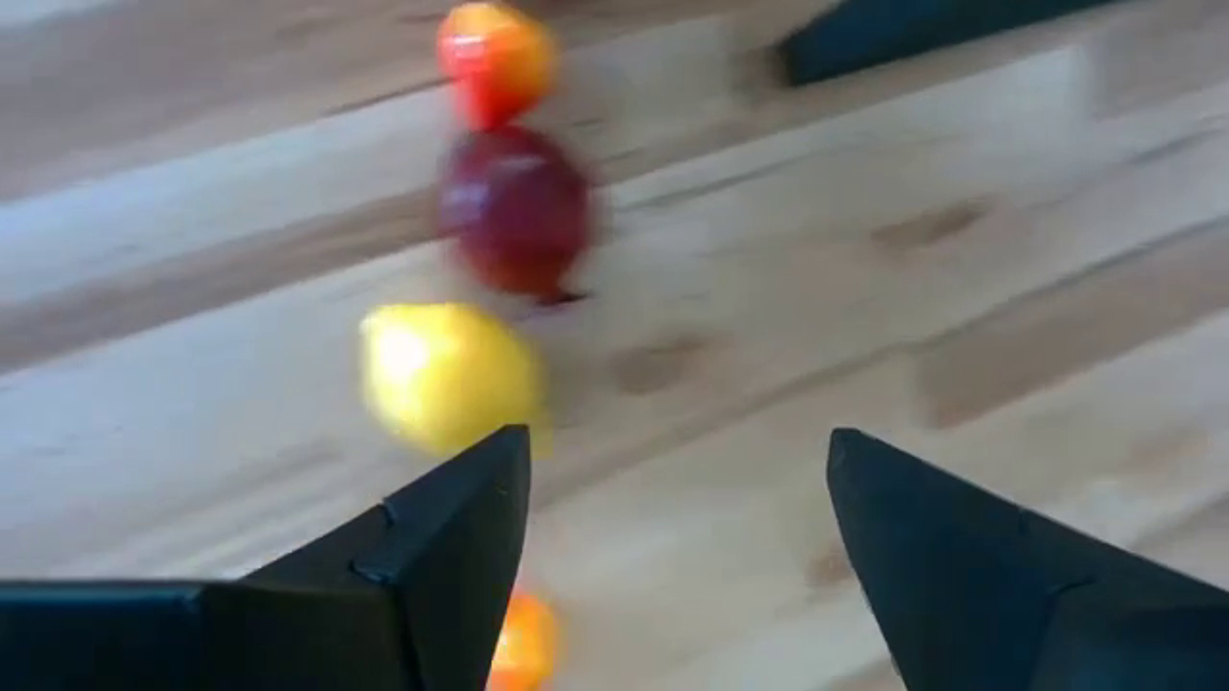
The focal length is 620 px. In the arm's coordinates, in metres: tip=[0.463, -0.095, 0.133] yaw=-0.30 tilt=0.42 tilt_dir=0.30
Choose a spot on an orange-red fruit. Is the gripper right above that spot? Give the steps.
Orange-red fruit: at (496, 54)
Where the gripper would land: (536, 370)
Offset right in the image ≈ -0.016 m
Offset up in the image ≈ 0.093 m
Image right, in the arm's axes = (cos(yaw), sin(yaw)) = (cos(-0.30), sin(-0.30)) = (0.955, -0.296)
Image up, in the arm's axes = (-sin(yaw), cos(yaw)) = (0.296, 0.955)
Move = offset right * image right + offset up * image up = -0.016 * (0.955, -0.296) + 0.093 * (0.296, 0.955) = (0.012, 0.094) m
Target = tip + move = (0.463, -0.095) + (0.012, 0.094) = (0.475, -0.001) m
Distance to move = sqrt(0.012^2 + 0.094^2) = 0.095 m
Lined up (within 0.02 m)? 0.095 >= 0.02, so no
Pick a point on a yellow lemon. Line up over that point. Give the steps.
Yellow lemon: at (454, 375)
Where the gripper would land: (536, 370)
Offset right in the image ≈ -0.031 m
Offset up in the image ≈ 0.004 m
Image right, in the arm's axes = (cos(yaw), sin(yaw)) = (cos(-0.30), sin(-0.30)) = (0.955, -0.296)
Image up, in the arm's axes = (-sin(yaw), cos(yaw)) = (0.296, 0.955)
Move = offset right * image right + offset up * image up = -0.031 * (0.955, -0.296) + 0.004 * (0.296, 0.955) = (-0.028, 0.013) m
Target = tip + move = (0.463, -0.095) + (-0.028, 0.013) = (0.435, -0.082) m
Distance to move = sqrt((-0.028)^2 + 0.013^2) = 0.031 m
Already lined up (within 0.02 m)? 0.031 >= 0.02, so no
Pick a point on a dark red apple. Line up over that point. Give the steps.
Dark red apple: at (515, 208)
Where the gripper would land: (536, 370)
Offset right in the image ≈ -0.014 m
Offset up in the image ≈ 0.050 m
Image right, in the arm's axes = (cos(yaw), sin(yaw)) = (cos(-0.30), sin(-0.30)) = (0.955, -0.296)
Image up, in the arm's axes = (-sin(yaw), cos(yaw)) = (0.296, 0.955)
Move = offset right * image right + offset up * image up = -0.014 * (0.955, -0.296) + 0.050 * (0.296, 0.955) = (0.001, 0.052) m
Target = tip + move = (0.463, -0.095) + (0.001, 0.052) = (0.464, -0.043) m
Distance to move = sqrt(0.001^2 + 0.052^2) = 0.052 m
Already lined up (within 0.02 m)? 0.052 >= 0.02, so no
